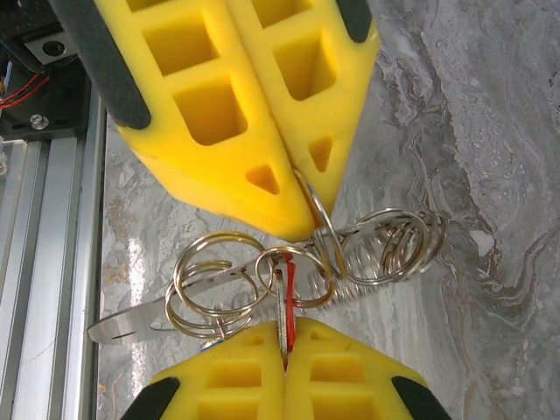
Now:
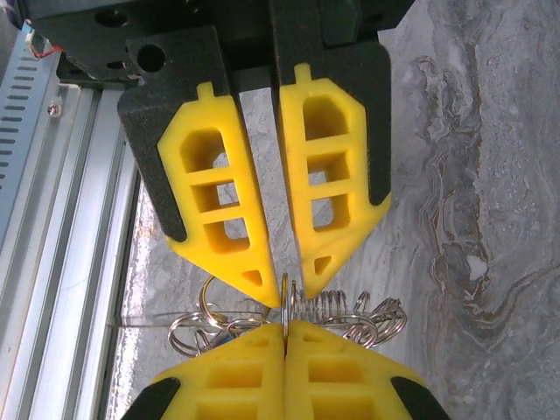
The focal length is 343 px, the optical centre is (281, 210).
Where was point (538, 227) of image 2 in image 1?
[533, 187]
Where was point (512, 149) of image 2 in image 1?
[484, 118]
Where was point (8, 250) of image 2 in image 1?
out of view
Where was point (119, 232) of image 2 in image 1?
[85, 283]
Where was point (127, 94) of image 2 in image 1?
moved
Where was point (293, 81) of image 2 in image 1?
moved
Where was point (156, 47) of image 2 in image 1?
moved
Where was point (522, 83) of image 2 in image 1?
[475, 57]
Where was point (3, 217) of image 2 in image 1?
out of view
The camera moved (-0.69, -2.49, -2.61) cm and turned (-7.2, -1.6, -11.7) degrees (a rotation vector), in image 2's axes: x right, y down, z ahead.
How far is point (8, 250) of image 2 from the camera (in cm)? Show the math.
Match in image 1: out of view, so can't triangulate
Estimated depth ~ 26.3 cm
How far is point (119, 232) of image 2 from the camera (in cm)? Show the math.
Match in image 1: (85, 283)
Lens distortion: small
Corrected for the turn = (85, 283) rotated by (7.2, 1.6, 11.7) degrees = (94, 200)
Disparity in y = 200 - 232 = -32 px
Pixels from centre = 200 - 210 = -10 px
Depth = (focal length * move down - pixels from centre * move ahead) / disparity = (343 * (-2.49) - (-10) * (-2.61)) / (-32) = (-854.07 - 26.1) / (-32) = -880.17 / (-32) = 27.5 cm
